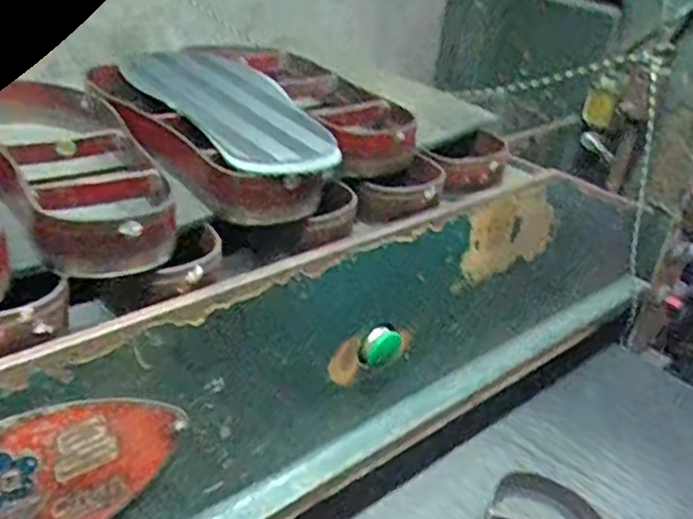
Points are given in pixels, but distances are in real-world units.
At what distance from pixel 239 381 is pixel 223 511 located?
123 mm

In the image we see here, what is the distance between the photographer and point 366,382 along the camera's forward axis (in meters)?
0.615

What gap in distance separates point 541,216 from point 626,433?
31.3 centimetres

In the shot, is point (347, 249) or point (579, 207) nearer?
point (347, 249)

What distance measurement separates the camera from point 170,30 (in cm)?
156.4

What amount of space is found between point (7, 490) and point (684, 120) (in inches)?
31.46

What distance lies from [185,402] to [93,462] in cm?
6.9

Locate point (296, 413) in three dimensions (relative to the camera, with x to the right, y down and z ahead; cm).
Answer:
(-4.2, 12.8, 57.1)

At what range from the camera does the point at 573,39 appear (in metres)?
0.880

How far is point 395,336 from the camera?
60.6 cm

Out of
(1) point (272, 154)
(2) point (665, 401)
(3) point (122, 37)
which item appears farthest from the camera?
(3) point (122, 37)

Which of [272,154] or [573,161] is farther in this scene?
[573,161]

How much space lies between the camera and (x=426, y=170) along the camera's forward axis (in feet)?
2.093

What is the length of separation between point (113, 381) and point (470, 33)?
32.81 inches

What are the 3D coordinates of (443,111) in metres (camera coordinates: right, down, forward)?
(0.103, -0.157, 0.728)

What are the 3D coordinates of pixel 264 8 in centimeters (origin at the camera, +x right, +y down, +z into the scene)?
(-18.9, -58.0, 158.3)

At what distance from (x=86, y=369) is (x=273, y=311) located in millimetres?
140

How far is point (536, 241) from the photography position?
0.723 meters

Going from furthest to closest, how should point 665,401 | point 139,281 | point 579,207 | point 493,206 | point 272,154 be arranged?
point 665,401, point 579,207, point 493,206, point 272,154, point 139,281

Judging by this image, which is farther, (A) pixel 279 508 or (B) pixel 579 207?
(B) pixel 579 207

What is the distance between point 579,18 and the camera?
2.793ft

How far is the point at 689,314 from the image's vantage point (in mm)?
1728

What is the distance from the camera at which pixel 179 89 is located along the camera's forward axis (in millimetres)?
586
